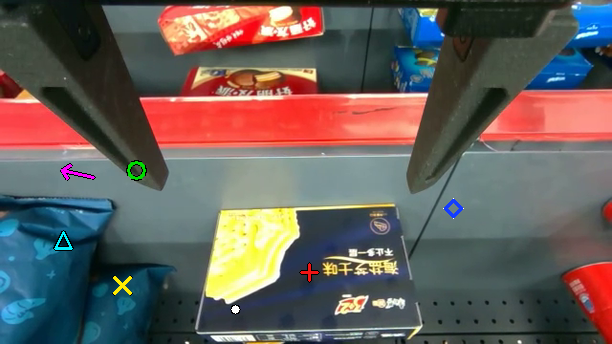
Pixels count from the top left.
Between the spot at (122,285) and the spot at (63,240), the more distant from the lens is the spot at (122,285).
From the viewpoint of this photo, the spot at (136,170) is 112 millimeters away.
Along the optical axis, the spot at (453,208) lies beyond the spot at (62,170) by 50 millimeters.
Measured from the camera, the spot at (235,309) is 267 millimeters away.
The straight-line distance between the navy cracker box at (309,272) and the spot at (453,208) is 160 millimeters.
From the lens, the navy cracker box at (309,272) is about 283 millimeters away.
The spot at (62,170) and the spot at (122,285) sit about 174 millimeters from each other.
